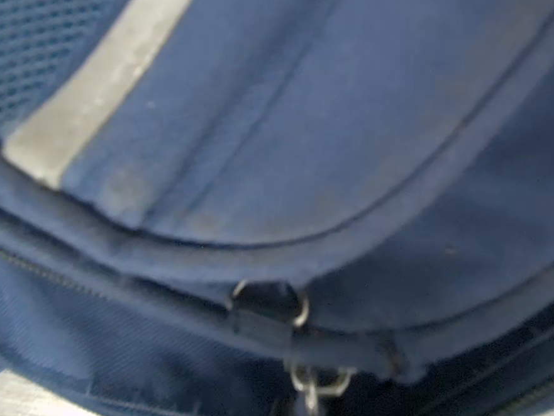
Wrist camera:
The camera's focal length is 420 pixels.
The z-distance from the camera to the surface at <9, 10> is 6.4 centimetres.
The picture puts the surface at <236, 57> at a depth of 5.9 centimetres.
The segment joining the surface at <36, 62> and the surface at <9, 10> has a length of 0.9 centimetres.
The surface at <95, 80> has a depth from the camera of 6.2 centimetres.
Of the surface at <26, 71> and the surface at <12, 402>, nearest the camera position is the surface at <26, 71>.
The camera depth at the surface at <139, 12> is 6.0 centimetres.
